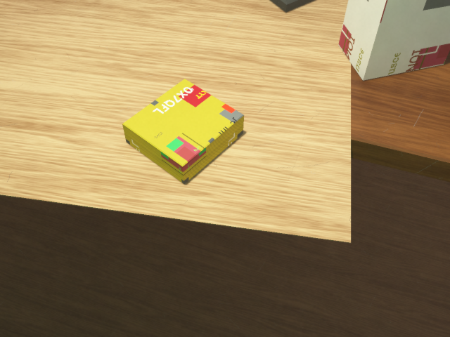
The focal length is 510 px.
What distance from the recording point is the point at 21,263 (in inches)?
44.17

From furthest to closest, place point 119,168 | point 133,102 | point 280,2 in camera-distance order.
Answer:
point 280,2 → point 133,102 → point 119,168

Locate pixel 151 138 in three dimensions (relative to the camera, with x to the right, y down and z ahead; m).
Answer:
(-0.064, -0.026, 0.438)

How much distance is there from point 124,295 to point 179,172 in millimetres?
722

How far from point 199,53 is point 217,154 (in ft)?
0.48

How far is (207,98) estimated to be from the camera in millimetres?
470

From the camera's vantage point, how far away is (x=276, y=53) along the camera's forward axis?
55.3 centimetres

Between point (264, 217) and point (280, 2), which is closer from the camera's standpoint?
point (264, 217)

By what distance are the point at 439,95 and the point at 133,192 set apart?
1.056 feet

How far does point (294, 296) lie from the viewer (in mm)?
1079

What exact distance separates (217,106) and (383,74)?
188 millimetres

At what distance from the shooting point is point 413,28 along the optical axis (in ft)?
1.60

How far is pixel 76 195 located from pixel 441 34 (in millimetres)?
385

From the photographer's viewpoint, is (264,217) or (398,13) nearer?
(264,217)

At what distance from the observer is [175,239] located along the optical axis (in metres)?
1.17

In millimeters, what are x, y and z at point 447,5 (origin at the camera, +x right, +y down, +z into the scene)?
(210, -155, 478)

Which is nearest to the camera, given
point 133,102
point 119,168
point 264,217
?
point 264,217

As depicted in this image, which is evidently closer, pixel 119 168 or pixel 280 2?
pixel 119 168

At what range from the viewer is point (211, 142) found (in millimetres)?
437

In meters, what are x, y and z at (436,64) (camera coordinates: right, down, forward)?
(0.226, -0.111, 0.539)

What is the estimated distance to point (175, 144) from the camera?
43.3 cm

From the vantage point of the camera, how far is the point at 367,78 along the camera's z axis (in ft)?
1.72

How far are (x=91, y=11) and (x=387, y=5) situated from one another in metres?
0.34
